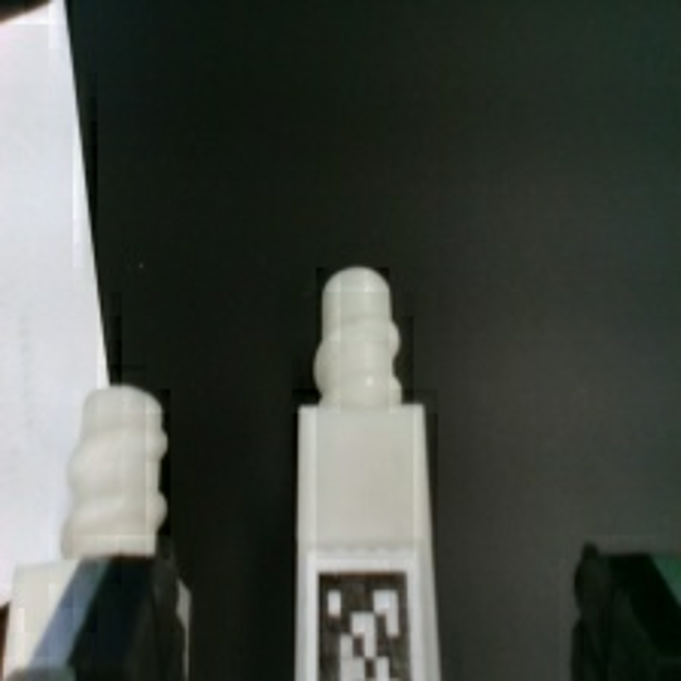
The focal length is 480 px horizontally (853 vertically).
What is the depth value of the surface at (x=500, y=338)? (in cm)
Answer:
approximately 15.5 cm
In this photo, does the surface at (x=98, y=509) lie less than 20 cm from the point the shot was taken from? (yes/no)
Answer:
yes
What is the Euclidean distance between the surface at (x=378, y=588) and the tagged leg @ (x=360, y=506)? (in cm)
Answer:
approximately 1.1 cm
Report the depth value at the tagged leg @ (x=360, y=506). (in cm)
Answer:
approximately 10.8 cm
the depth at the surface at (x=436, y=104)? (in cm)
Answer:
approximately 17.9 cm
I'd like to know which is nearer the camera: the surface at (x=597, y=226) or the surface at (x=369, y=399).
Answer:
the surface at (x=369, y=399)
